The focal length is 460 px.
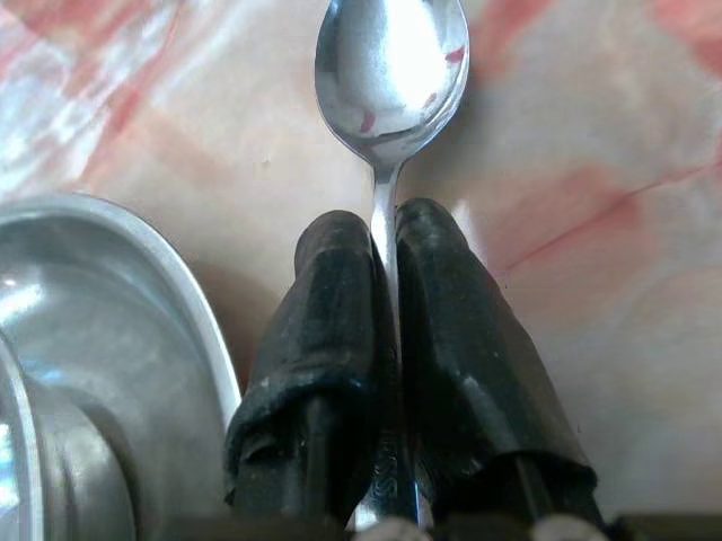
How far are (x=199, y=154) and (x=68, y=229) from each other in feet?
0.170

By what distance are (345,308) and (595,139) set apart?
9.0 cm

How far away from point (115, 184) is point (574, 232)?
0.553 feet

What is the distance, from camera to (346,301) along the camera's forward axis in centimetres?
6.3

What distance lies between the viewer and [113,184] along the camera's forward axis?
0.596 ft

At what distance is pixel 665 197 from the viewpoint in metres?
0.103

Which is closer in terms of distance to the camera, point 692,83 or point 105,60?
point 692,83

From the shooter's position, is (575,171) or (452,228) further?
(575,171)

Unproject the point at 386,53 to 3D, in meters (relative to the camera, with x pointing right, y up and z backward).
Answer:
(0.007, 0.055, -0.114)

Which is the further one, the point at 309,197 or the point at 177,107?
the point at 177,107

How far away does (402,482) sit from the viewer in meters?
0.070

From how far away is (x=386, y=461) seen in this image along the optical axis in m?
0.069

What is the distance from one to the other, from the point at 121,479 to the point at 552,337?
11.8cm

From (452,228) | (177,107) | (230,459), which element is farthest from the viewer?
(177,107)

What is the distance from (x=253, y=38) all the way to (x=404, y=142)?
0.106m

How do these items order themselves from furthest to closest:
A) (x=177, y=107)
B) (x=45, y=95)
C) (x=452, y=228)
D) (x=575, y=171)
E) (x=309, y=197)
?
(x=45, y=95), (x=177, y=107), (x=309, y=197), (x=575, y=171), (x=452, y=228)

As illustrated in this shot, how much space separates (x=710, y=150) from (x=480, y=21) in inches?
2.98

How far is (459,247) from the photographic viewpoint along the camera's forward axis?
0.265 ft

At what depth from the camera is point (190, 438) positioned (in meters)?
0.121

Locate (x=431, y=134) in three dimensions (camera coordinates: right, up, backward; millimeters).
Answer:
(18, 34, -114)

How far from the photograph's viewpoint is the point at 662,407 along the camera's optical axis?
9.0 centimetres

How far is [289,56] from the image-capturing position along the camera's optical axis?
6.64 inches

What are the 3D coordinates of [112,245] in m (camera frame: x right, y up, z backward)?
(-0.074, 0.007, -0.135)
